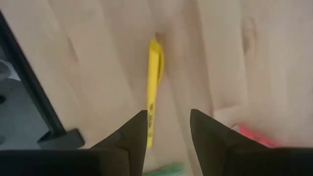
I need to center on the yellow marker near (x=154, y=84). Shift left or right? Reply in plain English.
My answer: left.
